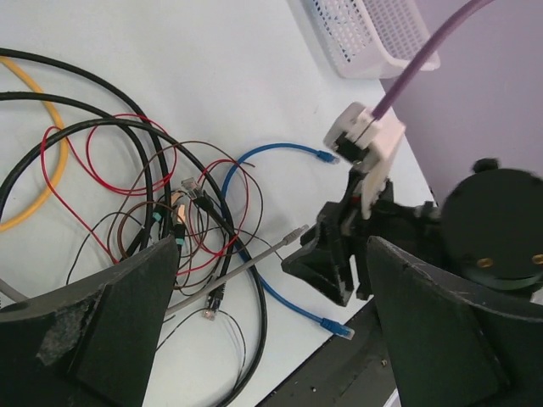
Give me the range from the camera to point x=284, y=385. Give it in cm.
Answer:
36.4 cm
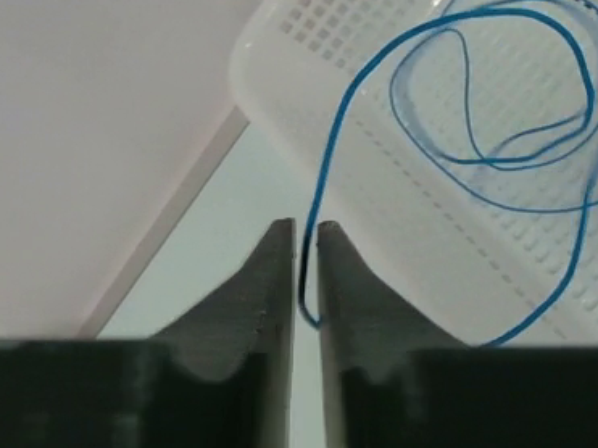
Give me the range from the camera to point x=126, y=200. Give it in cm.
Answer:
55.9 cm
